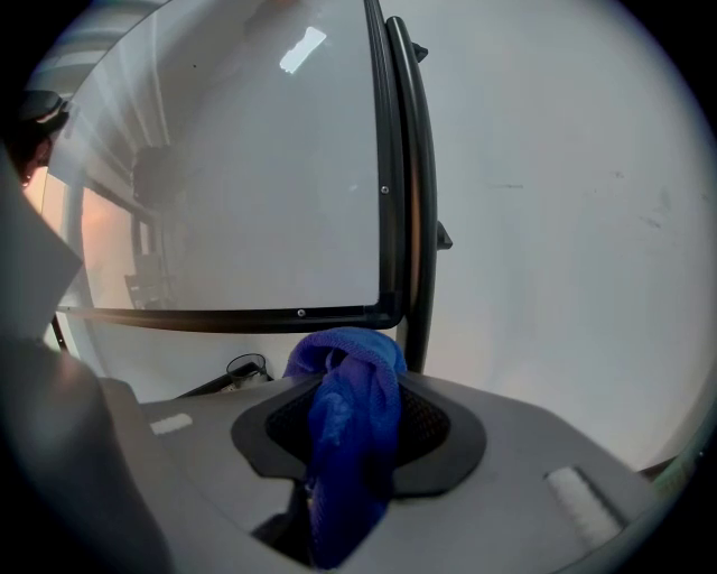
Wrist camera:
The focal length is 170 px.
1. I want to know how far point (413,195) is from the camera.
108 millimeters.
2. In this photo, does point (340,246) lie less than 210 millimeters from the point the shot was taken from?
Yes.
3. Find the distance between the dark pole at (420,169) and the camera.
102 millimeters.
